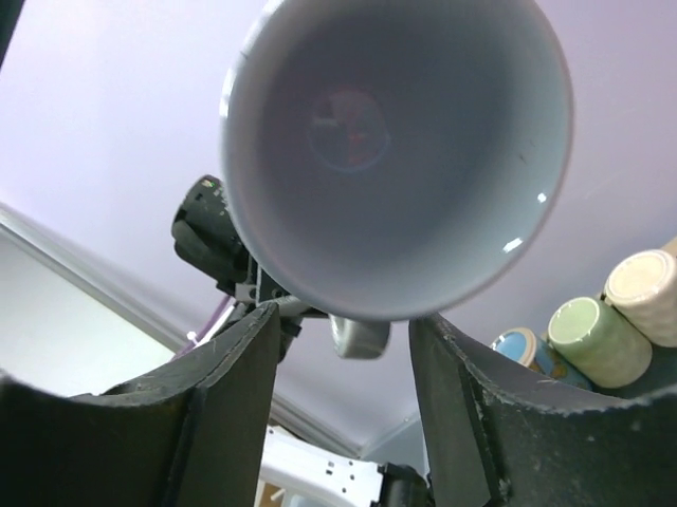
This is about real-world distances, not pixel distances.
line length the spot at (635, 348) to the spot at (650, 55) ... 14.6 inches
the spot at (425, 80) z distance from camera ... 4.4 inches
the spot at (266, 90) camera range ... 3.7 inches
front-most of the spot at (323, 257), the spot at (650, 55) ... the spot at (323, 257)
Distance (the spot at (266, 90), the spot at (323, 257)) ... 1.7 inches
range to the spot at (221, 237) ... 11.7 inches
